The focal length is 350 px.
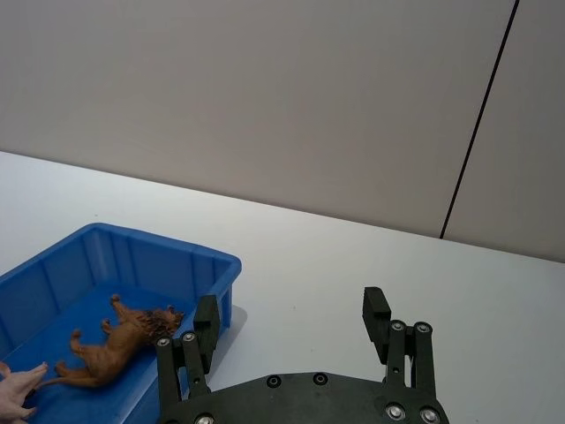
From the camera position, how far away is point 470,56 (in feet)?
1.36

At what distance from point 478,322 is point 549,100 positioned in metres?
0.28

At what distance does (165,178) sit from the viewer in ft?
2.09

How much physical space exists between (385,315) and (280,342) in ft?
0.67

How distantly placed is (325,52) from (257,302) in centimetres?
33.5

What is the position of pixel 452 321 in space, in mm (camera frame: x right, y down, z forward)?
(185, 117, 372)

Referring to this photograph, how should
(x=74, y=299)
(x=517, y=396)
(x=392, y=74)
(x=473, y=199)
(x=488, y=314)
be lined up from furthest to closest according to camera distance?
(x=473, y=199)
(x=392, y=74)
(x=488, y=314)
(x=74, y=299)
(x=517, y=396)

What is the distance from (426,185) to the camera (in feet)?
1.64

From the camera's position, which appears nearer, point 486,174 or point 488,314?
point 488,314

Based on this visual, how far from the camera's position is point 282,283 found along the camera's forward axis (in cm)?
41.4

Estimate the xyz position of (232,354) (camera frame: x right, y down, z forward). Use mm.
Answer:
(-45, 132, 321)

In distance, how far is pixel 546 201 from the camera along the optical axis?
45.7cm

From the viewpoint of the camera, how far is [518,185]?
0.46 metres

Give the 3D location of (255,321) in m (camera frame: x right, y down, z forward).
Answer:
(-0.026, 0.113, 0.358)

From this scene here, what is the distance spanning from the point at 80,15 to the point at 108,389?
55.8cm

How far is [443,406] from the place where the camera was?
288mm

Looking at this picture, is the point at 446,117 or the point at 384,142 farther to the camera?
the point at 384,142

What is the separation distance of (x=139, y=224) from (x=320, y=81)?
33.0cm

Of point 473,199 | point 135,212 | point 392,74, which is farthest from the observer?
point 135,212

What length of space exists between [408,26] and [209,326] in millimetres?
430

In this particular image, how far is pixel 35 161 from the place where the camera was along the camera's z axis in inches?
26.96

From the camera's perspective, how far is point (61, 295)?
13.32 inches

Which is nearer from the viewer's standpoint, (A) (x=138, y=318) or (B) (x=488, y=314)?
(A) (x=138, y=318)
